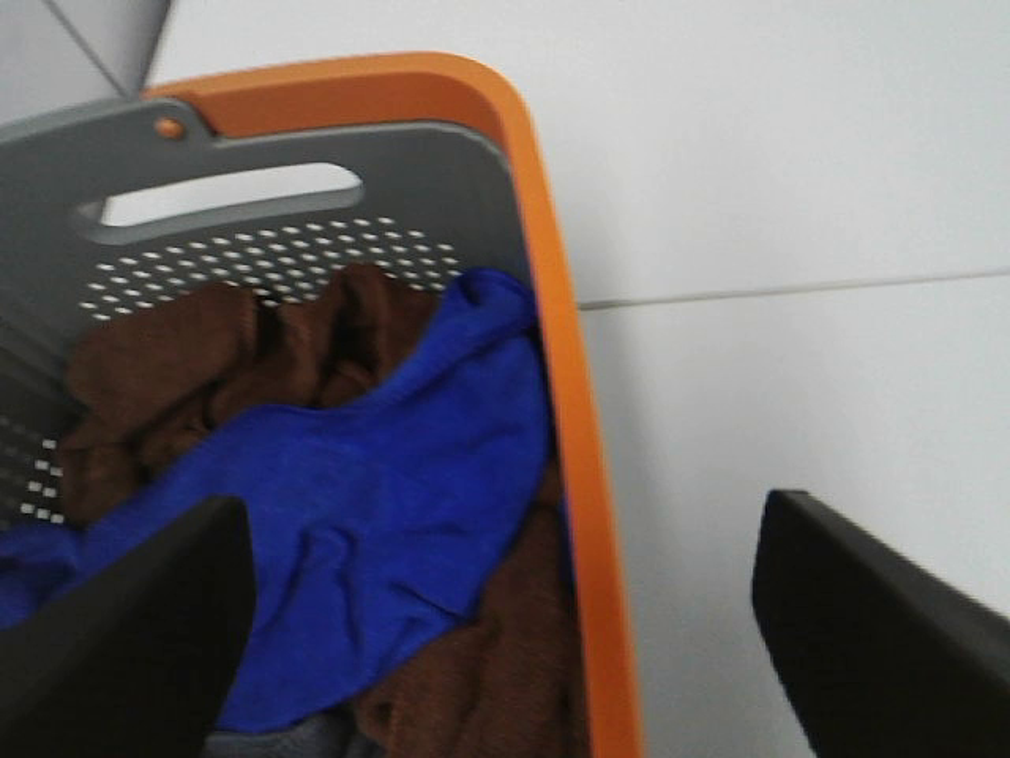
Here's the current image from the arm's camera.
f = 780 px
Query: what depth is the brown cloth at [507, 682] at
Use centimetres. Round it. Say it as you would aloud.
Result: twenty-seven centimetres
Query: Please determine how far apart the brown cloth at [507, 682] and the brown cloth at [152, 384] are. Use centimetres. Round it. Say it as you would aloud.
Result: twenty centimetres
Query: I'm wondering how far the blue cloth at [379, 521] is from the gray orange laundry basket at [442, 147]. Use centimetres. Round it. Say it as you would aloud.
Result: sixteen centimetres
